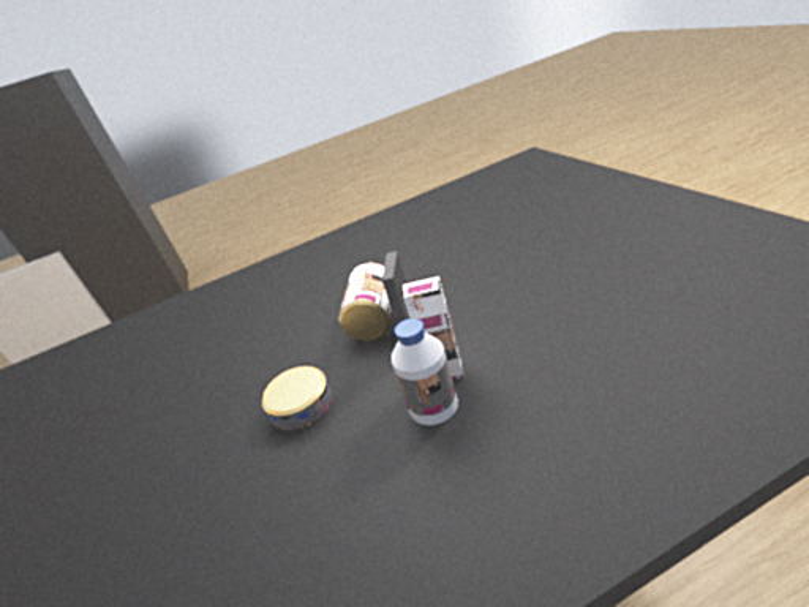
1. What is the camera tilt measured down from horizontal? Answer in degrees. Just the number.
33
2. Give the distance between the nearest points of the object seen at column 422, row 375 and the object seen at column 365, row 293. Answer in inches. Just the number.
5.0
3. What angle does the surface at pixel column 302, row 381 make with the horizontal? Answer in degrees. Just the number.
0
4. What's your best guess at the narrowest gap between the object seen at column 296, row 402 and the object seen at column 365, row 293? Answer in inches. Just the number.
3.2
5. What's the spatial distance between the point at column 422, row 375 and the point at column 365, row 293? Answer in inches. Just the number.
8.4
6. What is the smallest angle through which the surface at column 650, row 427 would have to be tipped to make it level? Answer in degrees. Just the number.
0
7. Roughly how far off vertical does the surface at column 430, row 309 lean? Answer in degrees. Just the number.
0
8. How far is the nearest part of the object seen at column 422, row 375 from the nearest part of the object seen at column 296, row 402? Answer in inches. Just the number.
4.3
